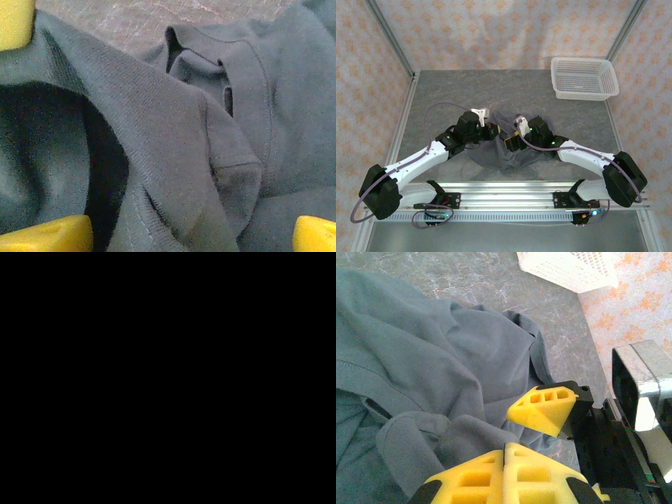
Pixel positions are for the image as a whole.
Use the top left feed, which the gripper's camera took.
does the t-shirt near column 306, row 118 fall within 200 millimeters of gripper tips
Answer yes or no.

Yes.

